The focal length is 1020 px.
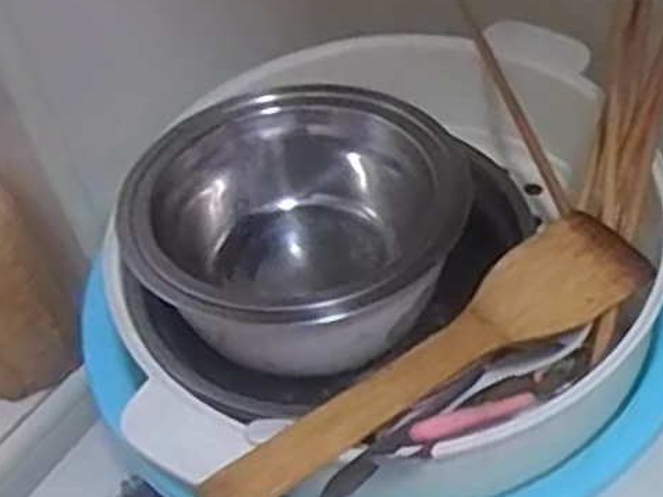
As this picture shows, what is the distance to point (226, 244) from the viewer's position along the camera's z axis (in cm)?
55.1

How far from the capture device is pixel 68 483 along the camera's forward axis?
60.0cm

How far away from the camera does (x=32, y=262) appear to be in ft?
1.939

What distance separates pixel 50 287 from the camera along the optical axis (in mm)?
608

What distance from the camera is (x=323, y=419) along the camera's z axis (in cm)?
43.2

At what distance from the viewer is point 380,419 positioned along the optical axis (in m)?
0.435

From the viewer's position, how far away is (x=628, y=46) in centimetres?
54.8

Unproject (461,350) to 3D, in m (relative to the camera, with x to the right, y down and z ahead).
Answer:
(0.059, 0.046, 0.458)

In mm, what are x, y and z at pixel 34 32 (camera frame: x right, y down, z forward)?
(-157, -115, 554)

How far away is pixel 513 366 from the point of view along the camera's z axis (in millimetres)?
494

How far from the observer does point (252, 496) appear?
41.2 centimetres
